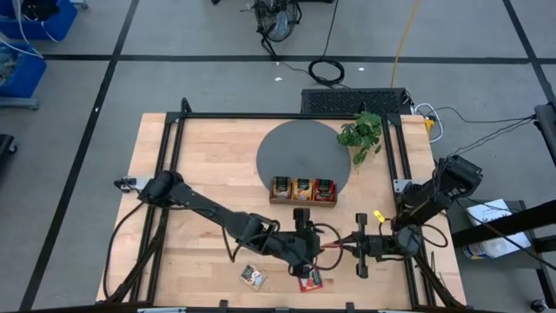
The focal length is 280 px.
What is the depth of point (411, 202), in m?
0.904
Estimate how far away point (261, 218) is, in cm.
65.7
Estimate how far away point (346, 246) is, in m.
0.784
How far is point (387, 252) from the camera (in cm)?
77.2
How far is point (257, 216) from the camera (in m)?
0.660
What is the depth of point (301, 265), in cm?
70.4
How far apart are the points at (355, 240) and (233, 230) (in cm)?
36.0
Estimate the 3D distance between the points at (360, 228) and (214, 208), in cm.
43.2
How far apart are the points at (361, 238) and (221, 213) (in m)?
0.405
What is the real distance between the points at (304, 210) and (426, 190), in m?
0.386
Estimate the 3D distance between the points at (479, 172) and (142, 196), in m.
0.944
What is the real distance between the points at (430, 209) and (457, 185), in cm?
9.0
